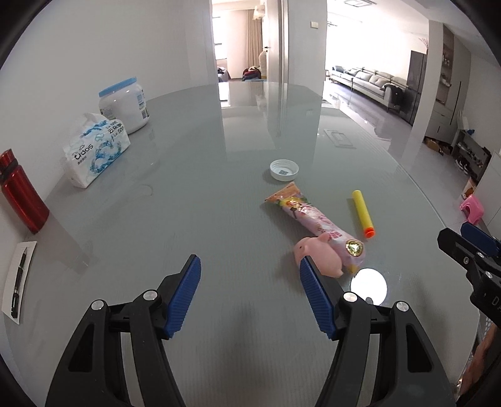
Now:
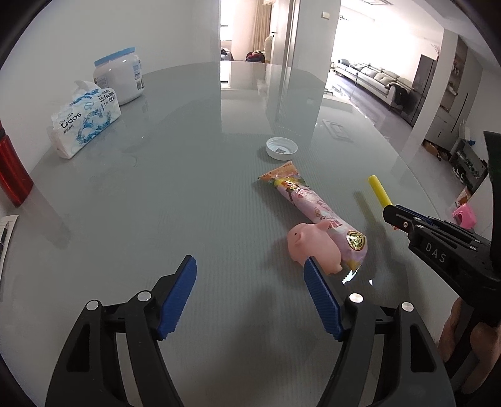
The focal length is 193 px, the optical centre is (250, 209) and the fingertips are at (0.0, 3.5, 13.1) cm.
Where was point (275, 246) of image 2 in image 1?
[284, 260]
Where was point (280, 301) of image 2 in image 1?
[290, 307]
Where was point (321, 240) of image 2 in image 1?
[323, 250]
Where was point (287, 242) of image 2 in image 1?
[294, 255]
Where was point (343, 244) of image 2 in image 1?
[342, 252]
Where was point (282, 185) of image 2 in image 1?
[286, 205]
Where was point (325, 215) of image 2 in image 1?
[326, 228]
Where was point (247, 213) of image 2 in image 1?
[257, 232]
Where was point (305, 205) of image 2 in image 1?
[307, 221]
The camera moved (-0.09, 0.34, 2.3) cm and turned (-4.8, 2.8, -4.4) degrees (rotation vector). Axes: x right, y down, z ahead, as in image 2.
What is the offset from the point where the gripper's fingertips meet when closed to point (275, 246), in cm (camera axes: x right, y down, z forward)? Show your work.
Same point in image 1: (284, 260)
Lens distortion: small
Corrected for the turn = (284, 260) rotated by (4.8, -2.8, 4.4) degrees = (271, 245)
Shift in x = 271 − 275 = -4 px, too small to triangulate
Estimated depth ≈ 15.9 cm
Right of the camera = (x − centre x) × depth ÷ focal length = (275 − 250) × 15.9 ÷ 193 = 2.1 cm
Down from the camera = (y − centre y) × depth ÷ focal length = (246 − 209) × 15.9 ÷ 193 = 3.0 cm
Offset = (right, down, depth) − fingertips = (2.1, 3.0, 15.9) − (0.0, 3.5, 13.1) = (2.1, -0.5, 2.8) cm
Between the fingers? no
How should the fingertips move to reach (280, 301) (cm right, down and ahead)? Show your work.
Same point in image 1: (290, 307)
Lens distortion: too large to triangulate
Estimated depth ≈ 13.1 cm
Right of the camera ≈ 2.2 cm
Down from the camera ≈ 6.8 cm
Offset = (right, down, depth) − fingertips = (2.2, 6.8, 13.1) − (0.0, 3.5, 13.1) = (2.2, 3.3, 0.0) cm
Between the fingers? no
